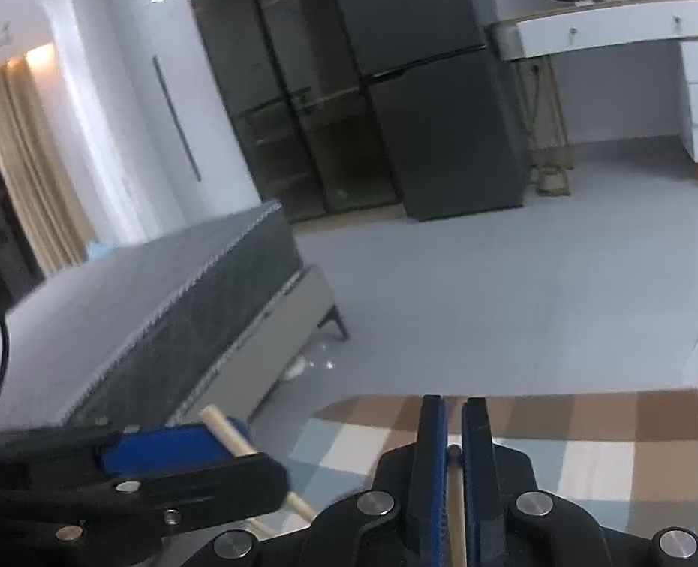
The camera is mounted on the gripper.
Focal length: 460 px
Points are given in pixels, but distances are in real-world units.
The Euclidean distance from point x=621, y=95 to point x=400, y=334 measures 1.51 meters.
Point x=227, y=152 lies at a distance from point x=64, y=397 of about 1.82 meters.
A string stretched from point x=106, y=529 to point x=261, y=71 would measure 2.15 meters.
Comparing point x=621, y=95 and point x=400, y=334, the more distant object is point x=621, y=95.
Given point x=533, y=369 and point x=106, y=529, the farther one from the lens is point x=533, y=369.
